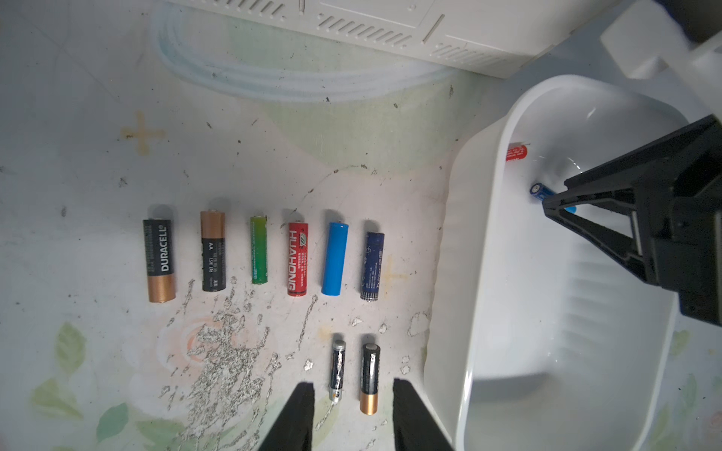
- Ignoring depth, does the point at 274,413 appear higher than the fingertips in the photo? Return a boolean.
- False.
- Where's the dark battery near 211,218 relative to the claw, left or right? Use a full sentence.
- To line up with the dark battery near 211,218, the gripper must shift left.
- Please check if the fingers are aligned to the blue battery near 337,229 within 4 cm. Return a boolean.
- True
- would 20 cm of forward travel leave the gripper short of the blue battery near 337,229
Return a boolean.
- False
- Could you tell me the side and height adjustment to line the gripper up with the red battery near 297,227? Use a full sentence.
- You point straight at the red battery near 297,227 after moving 3.8 cm to the left and 1.8 cm up.
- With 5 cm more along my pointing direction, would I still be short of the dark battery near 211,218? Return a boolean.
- True
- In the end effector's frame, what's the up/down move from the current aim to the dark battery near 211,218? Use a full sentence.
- To line the gripper up with the dark battery near 211,218 in its own frame, it must move 2.7 cm up.
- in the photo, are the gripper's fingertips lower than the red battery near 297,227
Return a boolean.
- True.
